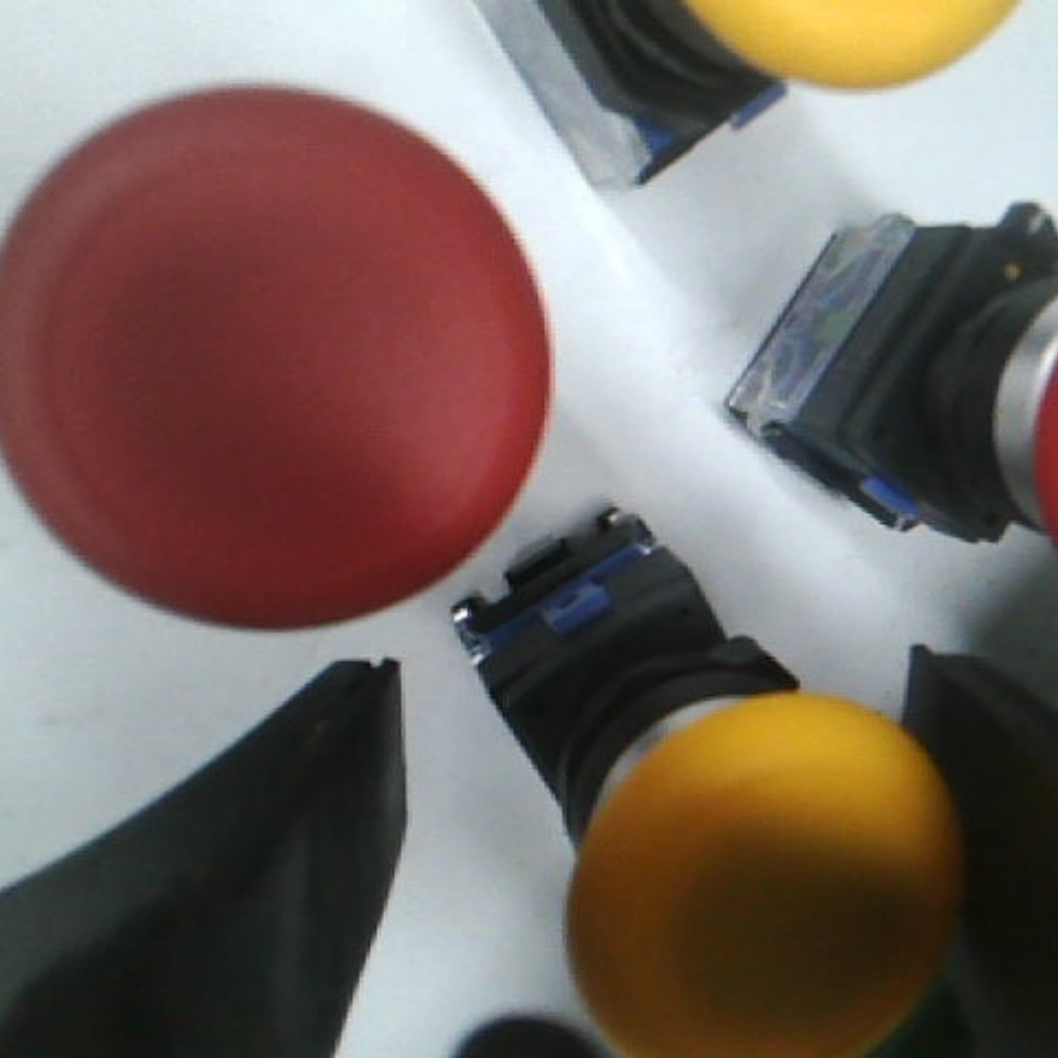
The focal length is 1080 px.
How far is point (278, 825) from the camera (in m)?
0.083
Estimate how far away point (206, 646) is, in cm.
14.9
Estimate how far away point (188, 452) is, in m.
0.074
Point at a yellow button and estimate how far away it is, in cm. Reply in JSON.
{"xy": [768, 887], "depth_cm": 9.5}
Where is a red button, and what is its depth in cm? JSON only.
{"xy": [267, 353], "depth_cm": 7.4}
